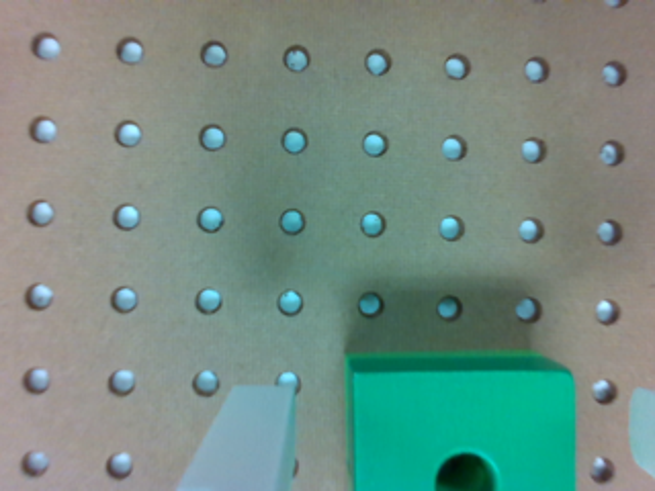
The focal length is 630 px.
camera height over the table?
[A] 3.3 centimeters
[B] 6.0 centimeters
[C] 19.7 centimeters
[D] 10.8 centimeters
[C] 19.7 centimeters
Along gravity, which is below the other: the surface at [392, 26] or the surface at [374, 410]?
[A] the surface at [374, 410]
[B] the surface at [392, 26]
[B] the surface at [392, 26]
